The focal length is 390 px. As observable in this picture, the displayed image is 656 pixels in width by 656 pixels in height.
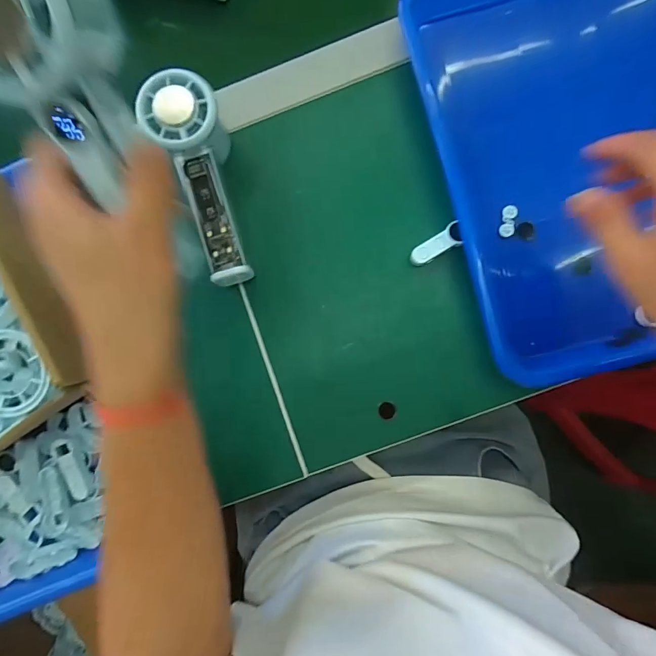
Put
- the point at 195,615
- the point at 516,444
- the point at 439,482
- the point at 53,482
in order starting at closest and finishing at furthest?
the point at 195,615, the point at 53,482, the point at 439,482, the point at 516,444

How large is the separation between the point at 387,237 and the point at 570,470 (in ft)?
2.816

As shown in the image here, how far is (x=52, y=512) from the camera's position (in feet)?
1.014

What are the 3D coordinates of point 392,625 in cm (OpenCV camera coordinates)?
(3.8, 17.5, 22.8)

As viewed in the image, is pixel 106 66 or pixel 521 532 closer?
pixel 106 66

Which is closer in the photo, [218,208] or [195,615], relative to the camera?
[195,615]

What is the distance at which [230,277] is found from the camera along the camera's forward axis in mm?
300

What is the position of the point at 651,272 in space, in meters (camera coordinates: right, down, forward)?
(0.159, -0.027, 0.191)

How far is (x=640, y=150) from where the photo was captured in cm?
19.9

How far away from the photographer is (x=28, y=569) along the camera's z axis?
31.5 cm

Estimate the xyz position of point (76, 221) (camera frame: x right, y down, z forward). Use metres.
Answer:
(-0.116, -0.049, 0.179)

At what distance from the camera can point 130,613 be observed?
0.694 ft

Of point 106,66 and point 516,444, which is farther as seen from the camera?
point 516,444

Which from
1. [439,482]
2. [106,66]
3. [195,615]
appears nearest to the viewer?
[106,66]

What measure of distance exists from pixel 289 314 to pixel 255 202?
100mm

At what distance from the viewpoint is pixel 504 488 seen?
37.3 centimetres

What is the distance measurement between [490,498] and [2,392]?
402 millimetres

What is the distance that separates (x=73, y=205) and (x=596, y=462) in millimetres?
1049

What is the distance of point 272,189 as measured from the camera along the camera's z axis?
0.332 meters

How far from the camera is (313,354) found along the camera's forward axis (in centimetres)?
32.1

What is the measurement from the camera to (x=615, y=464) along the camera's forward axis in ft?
2.664

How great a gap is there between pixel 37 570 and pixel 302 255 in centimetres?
33.7

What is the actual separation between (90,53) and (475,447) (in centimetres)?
41.1
